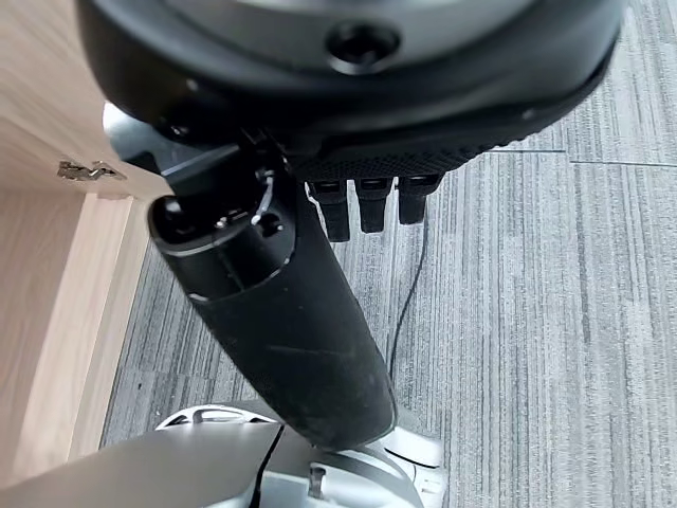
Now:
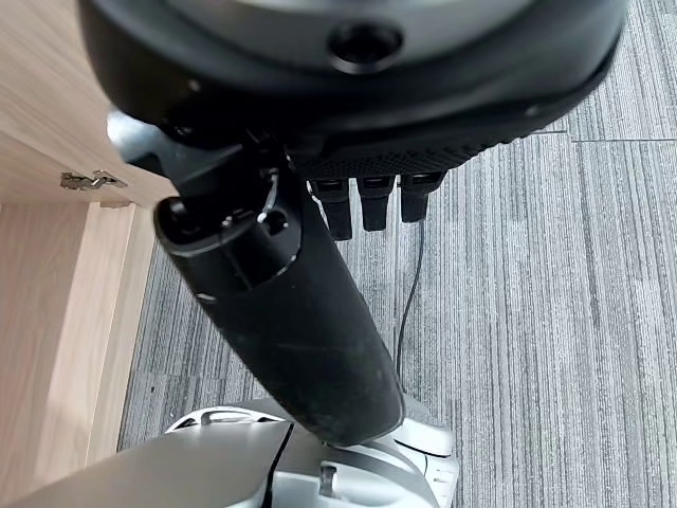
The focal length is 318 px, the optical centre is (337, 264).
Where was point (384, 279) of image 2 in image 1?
[380, 286]
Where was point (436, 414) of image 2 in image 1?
[426, 424]
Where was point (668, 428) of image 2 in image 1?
[653, 447]
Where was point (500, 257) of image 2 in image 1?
[496, 271]
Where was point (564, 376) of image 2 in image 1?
[553, 392]
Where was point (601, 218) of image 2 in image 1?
[595, 238]
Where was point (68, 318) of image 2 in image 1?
[56, 309]
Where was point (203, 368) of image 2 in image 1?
[193, 367]
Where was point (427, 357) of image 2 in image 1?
[420, 366]
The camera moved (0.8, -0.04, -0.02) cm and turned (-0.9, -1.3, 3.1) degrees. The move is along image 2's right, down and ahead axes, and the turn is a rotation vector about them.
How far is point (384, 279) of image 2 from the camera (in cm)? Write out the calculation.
In image 1: (380, 286)
Lens distortion: small
With the camera's turn undone = (380, 286) rotated by (0.9, 1.3, -3.1) degrees = (388, 278)
Disparity in x = 388 - 384 = 4 px, too small to triangulate
Estimated depth ≈ 57.6 cm
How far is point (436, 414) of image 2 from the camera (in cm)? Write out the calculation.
In image 1: (426, 424)
Lens distortion: small
With the camera's turn undone = (426, 424) rotated by (0.9, 1.3, -3.1) degrees = (442, 414)
Disparity in x = 442 - 436 = 6 px, too small to triangulate
Estimated depth ≈ 51.3 cm
